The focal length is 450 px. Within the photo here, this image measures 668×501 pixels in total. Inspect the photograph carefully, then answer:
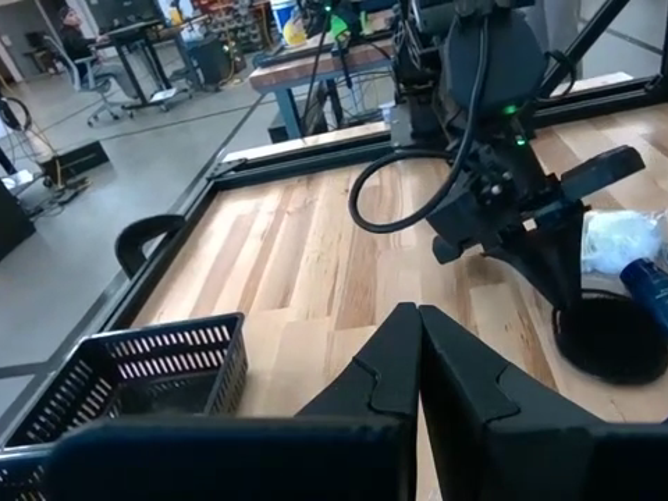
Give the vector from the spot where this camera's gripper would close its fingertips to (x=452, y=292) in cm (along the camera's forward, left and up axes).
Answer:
(30.6, -9.2, -2.0)

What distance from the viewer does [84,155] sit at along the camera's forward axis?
4.141 meters

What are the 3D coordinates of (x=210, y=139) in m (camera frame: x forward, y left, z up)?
(4.058, 1.063, 0.966)

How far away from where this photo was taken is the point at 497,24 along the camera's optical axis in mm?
274

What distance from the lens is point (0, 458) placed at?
31.8cm

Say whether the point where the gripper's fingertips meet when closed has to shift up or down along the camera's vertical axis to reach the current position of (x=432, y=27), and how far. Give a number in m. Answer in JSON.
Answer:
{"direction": "up", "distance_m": 0.197}

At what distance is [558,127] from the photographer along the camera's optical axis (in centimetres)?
64.1

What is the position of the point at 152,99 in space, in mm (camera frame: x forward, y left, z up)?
(5236, 2013, 1688)

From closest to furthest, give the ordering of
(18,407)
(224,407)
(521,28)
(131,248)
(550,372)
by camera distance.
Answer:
(521,28), (550,372), (224,407), (131,248), (18,407)

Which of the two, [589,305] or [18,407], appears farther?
[18,407]

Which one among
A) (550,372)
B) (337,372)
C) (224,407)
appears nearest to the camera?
(550,372)

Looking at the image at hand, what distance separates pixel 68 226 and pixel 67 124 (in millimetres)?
2326

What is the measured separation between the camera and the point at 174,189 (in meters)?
3.369

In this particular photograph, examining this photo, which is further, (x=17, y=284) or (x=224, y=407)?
(x=17, y=284)

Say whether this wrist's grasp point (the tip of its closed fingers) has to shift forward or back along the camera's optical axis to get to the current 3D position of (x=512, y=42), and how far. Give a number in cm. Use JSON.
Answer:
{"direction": "forward", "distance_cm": 16.5}

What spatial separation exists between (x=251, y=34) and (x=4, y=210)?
290.0cm

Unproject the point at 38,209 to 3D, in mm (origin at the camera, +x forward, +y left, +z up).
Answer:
(3729, 2302, 320)

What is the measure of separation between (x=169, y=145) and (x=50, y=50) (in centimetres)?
196.9

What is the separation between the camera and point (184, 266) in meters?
0.593

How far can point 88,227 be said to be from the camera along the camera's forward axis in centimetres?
325.2

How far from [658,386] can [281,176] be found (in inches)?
23.69

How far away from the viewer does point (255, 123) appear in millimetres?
4016

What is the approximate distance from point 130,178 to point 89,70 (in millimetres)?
1823

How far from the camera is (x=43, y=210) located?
3.769 meters

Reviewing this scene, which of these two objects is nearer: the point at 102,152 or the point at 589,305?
the point at 589,305

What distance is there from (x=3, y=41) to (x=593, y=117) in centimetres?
582.3

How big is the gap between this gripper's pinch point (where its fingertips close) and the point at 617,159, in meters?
0.250
